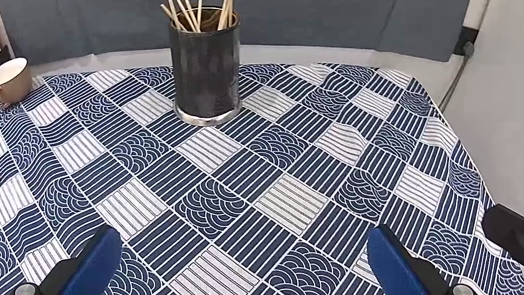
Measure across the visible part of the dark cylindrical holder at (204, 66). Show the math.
Actual size: about 9.7 cm
Opposite edges: (173, 70), (238, 68)
Size in pixels = sqrt((238 - 173)^2 + (70 - 68)^2) = 65 px
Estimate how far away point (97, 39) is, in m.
0.61
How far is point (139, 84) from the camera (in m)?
0.56
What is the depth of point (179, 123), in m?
0.49
